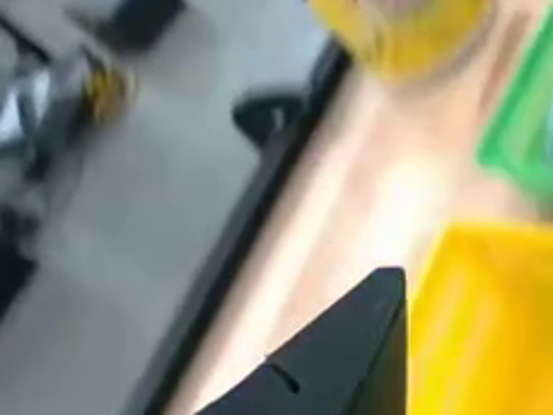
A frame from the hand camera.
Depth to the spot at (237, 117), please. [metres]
0.625
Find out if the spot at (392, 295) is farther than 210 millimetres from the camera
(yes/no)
no
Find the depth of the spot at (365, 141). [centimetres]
54.7
